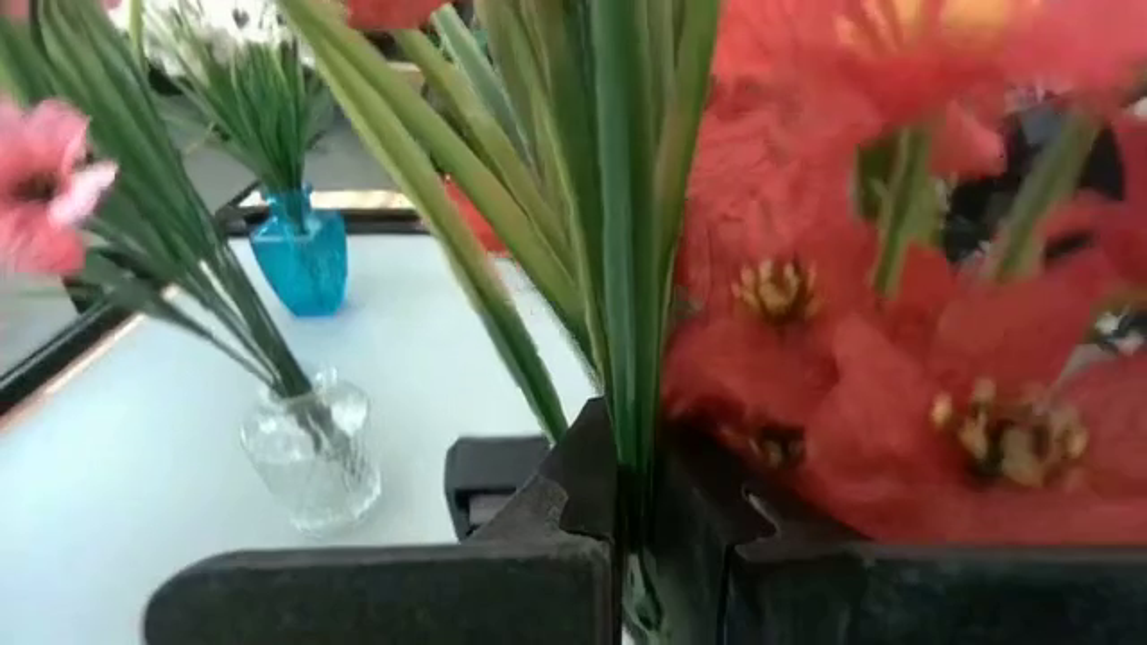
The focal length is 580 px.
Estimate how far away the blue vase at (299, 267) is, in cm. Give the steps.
True span ~ 12.7 cm
Edge pixels: (299, 190), (299, 314)
Span in the image = 314 - 190 = 124 px
Distance = focal length * true span / span in the image = 580 * 12.7 / 124 = 59.4 cm
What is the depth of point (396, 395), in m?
0.49
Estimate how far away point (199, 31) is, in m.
0.43
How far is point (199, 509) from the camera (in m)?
0.39
